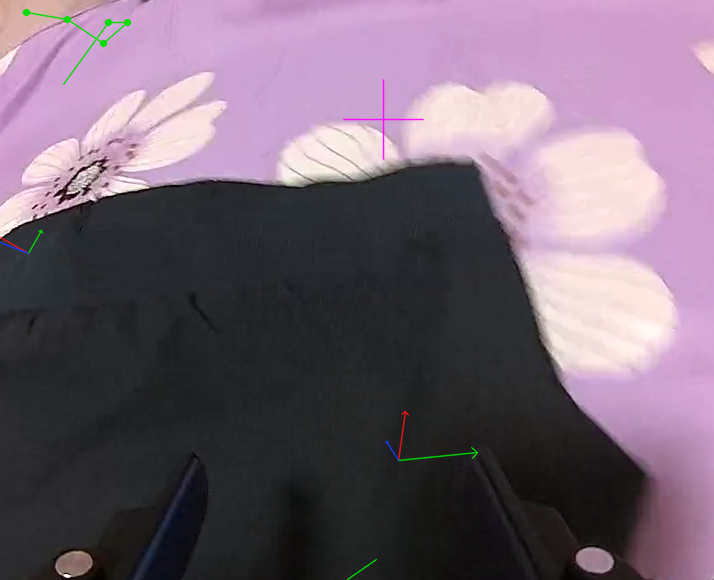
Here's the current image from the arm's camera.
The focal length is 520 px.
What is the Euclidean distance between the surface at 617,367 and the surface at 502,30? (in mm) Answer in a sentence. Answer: Between the surface at 617,367 and the surface at 502,30, the distance is 287 mm.
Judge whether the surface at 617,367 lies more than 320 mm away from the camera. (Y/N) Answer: N
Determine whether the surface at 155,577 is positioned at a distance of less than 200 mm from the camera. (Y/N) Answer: Y
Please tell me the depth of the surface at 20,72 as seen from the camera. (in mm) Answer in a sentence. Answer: From the lens, the surface at 20,72 is about 490 mm away.
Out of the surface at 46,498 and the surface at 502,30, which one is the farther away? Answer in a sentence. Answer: In this photo, of the surface at 46,498 and the surface at 502,30, the more distant one is the surface at 502,30.
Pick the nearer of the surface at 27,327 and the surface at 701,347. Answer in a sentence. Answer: Comparing the surface at 27,327 with the surface at 701,347, the nearer to the camera is the surface at 701,347.
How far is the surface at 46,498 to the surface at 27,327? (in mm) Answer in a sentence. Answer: The surface at 46,498 and the surface at 27,327 sit about 107 mm from each other.
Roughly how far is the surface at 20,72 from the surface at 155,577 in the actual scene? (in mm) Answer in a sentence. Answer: As the crow flies, the surface at 20,72 to the surface at 155,577 is 644 mm.
